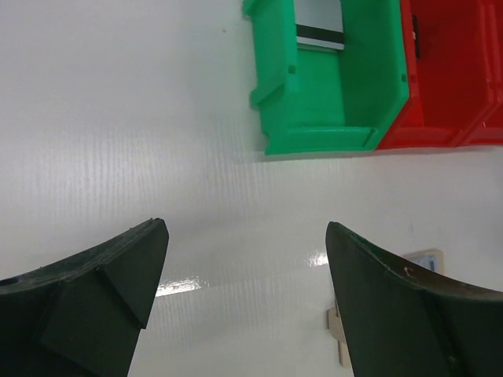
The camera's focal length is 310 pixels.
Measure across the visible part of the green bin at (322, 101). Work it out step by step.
Real size ≈ 13.3 cm
Edges: (257, 77), (406, 71)
Apparent size = √((406 - 257)² + (77 - 71)²) = 149 px
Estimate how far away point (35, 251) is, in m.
0.23
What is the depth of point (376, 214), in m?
0.35
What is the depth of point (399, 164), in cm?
36.4
